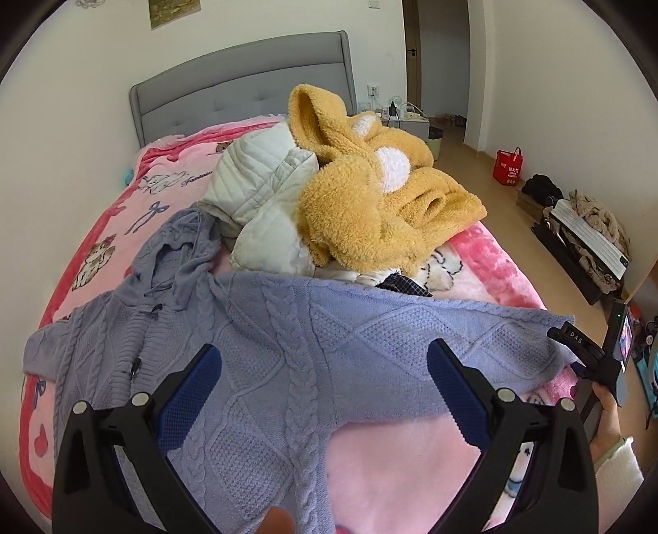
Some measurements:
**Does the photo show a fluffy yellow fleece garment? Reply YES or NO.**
YES

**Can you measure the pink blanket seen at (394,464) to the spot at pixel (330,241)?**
~270mm

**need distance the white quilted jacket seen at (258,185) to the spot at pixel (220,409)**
~374mm

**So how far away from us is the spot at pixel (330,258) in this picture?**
~380mm

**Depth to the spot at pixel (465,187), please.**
~1540mm

